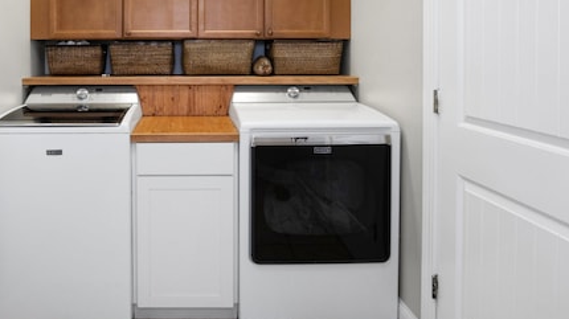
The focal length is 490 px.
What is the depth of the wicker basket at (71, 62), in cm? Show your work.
Opposite edges: (45, 59), (104, 59)
Actual size ≈ 33.4 cm
Size in the image = 104 - 45 = 59 px
Distance = focal length · actual size / size in the image = 490 · 33.4 / 59 = 277.4 cm
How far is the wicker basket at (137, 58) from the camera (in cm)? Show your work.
Opposite edges: (109, 58), (174, 58)
Actual size ≈ 36.6 cm
Size in the image = 174 - 109 = 65 px
Distance = focal length · actual size / size in the image = 490 · 36.6 / 65 = 275.9 cm
